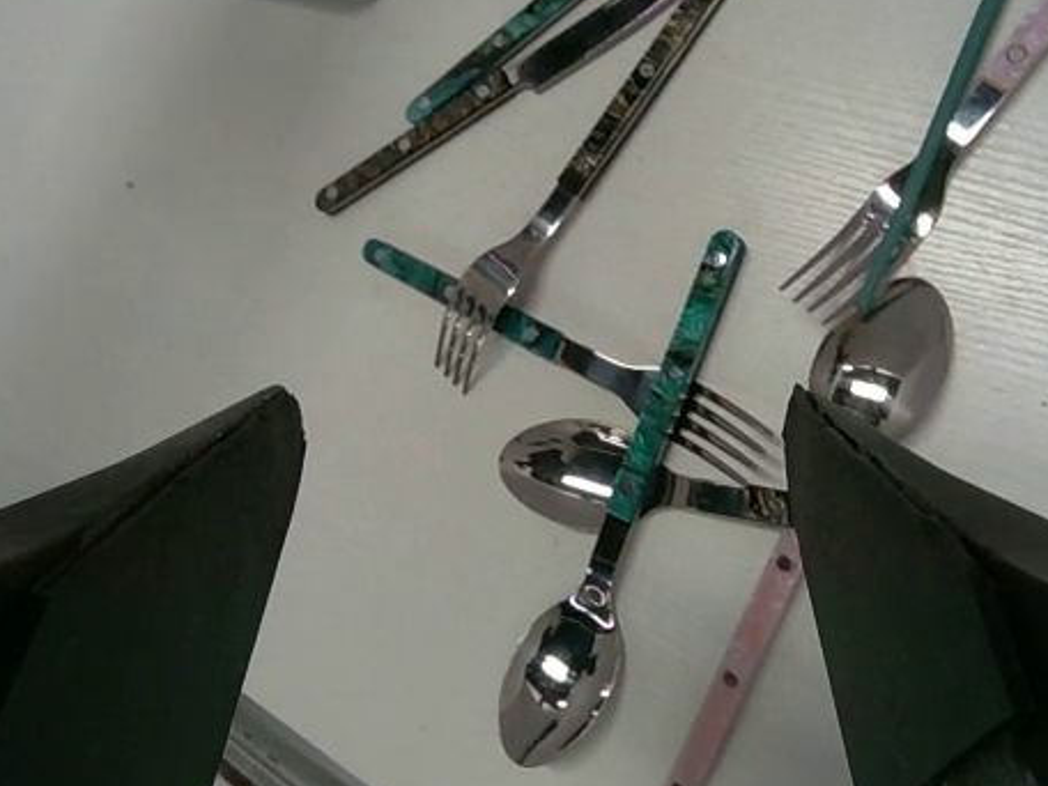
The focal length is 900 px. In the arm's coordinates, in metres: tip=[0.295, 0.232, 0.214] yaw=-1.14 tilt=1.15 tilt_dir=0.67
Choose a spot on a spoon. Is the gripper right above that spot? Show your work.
Spoon: pixel (561, 465)
Where the gripper would land: (819, 458)
Error right in the image: about -0.093 m
Error up in the image: about -0.003 m
Image right, in the arm's axes = (cos(yaw), sin(yaw)) = (cos(-1.14), sin(-1.14)) = (0.418, -0.909)
Image up, in the arm's axes = (-sin(yaw), cos(yaw)) = (0.909, 0.418)
Move = error right * image right + error up * image up = -0.093 * (0.418, -0.909) + (-0.003) * (0.909, 0.418) = (-0.042, 0.083) m
Target = tip + move = (0.295, 0.232) + (-0.042, 0.083) = (0.253, 0.315) m
Length of the move = sqrt((-0.042)^2 + 0.083^2) = 0.093 m
Lined up (within 0.02 m)? 0.093 >= 0.02, so no
